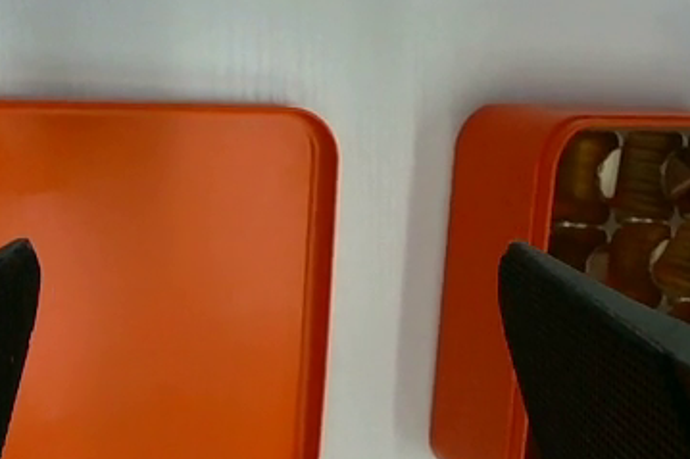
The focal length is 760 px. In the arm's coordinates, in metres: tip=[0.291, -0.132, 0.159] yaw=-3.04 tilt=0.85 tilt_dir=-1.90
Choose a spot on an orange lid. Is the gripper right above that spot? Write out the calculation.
Orange lid: pixel (164, 433)
Going straight down, the gripper lands at: (101, 175)
Error right in the picture ~ 0.023 m
Error up in the picture ~ -0.107 m
Picture right, in the arm's axes = (cos(yaw), sin(yaw)) = (cos(-3.04), sin(-3.04)) = (-0.995, -0.101)
Picture up, in the arm's axes = (-sin(yaw), cos(yaw)) = (0.101, -0.995)
Move = error right * picture right + error up * picture up = 0.023 * (-0.995, -0.101) + (-0.107) * (0.101, -0.995) = (-0.034, 0.104) m
Target = tip + move = (0.291, -0.132) + (-0.034, 0.104) = (0.257, -0.028) m
Distance to move = sqrt((-0.034)**2 + 0.104**2) = 0.109 m
Lined up (within 0.02 m)? 0.109 >= 0.02, so no
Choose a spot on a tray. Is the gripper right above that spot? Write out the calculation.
Tray: pixel (677, 208)
Going straight down, the gripper lands at: (101, 175)
Error right in the picture ~ 0.272 m
Error up in the picture ~ -0.027 m
Picture right, in the arm's axes = (cos(yaw), sin(yaw)) = (cos(-3.04), sin(-3.04)) = (-0.995, -0.101)
Picture up, in the arm's axes = (-sin(yaw), cos(yaw)) = (0.101, -0.995)
Move = error right * picture right + error up * picture up = 0.272 * (-0.995, -0.101) + (-0.027) * (0.101, -0.995) = (-0.273, -0.001) m
Target = tip + move = (0.291, -0.132) + (-0.273, -0.001) = (0.018, -0.133) m
Distance to move = sqrt((-0.273)**2 + (-0.001)**2) = 0.273 m
Lined up (within 0.02 m)? 0.273 >= 0.02, so no
